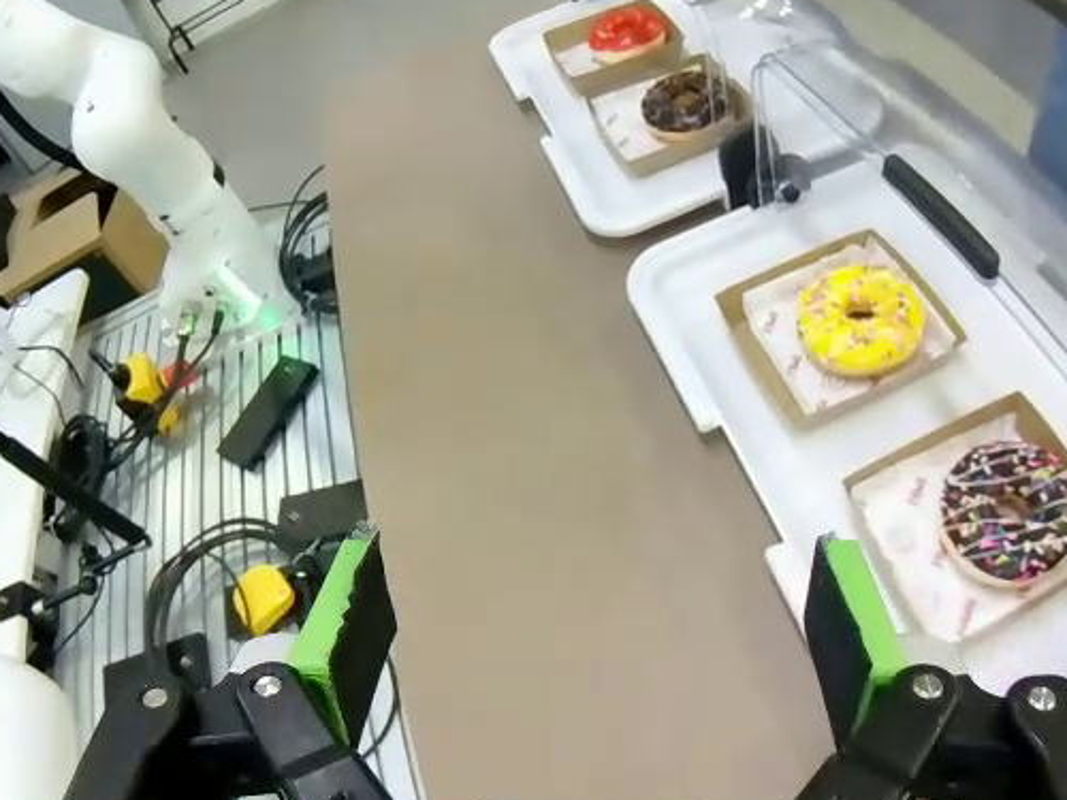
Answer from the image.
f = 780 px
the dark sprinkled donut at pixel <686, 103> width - 82 mm
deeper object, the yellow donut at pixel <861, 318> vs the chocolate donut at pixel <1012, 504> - the yellow donut
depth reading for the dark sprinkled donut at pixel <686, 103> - 742 mm
